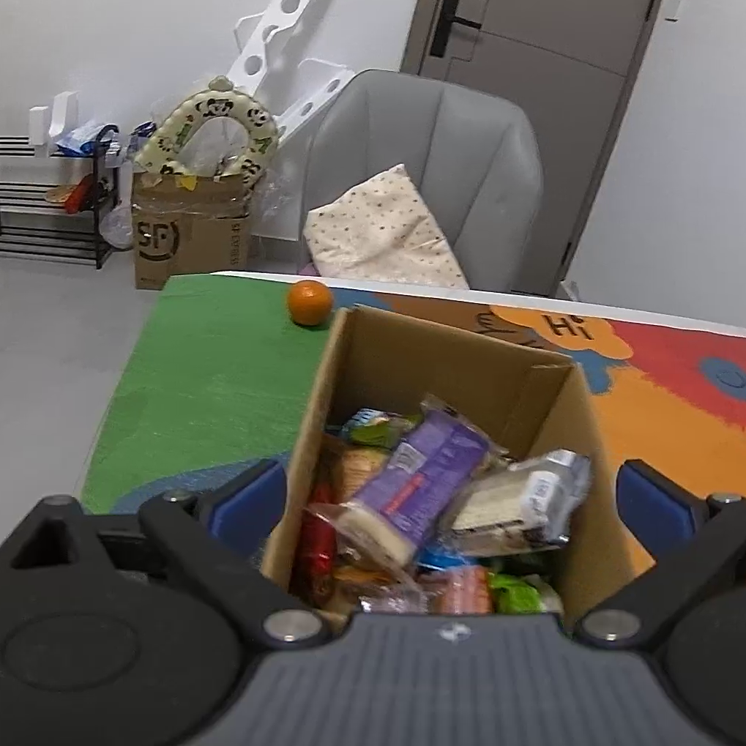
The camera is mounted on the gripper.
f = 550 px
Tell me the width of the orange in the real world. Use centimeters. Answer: 4.2
